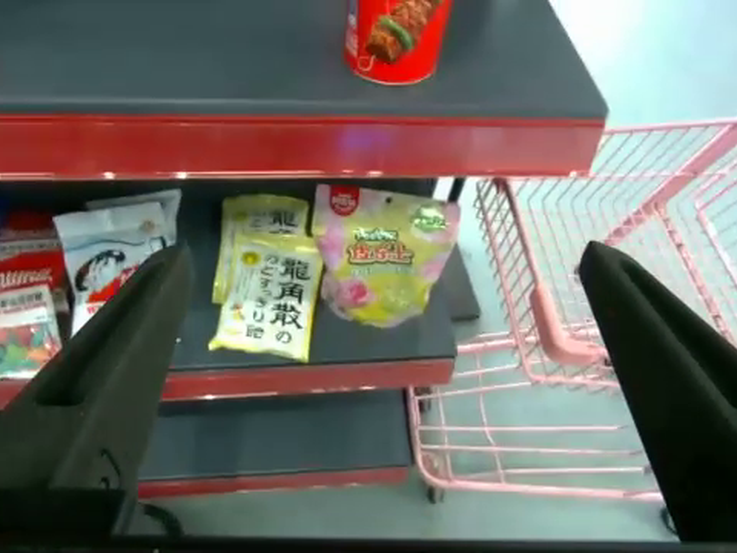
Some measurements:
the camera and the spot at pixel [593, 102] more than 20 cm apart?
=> Yep.
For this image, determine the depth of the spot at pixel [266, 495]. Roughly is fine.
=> The depth is 104 cm.
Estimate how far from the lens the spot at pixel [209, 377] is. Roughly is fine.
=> The spot at pixel [209, 377] sits about 66 cm away.
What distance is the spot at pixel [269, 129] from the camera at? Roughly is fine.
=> Somewhere near 32 cm.
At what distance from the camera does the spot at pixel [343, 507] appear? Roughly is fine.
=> 106 cm, roughly.
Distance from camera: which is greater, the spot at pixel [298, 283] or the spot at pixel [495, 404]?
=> The more distant is the spot at pixel [495, 404].
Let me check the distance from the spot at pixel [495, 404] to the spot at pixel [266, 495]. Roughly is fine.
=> Close to 55 cm.
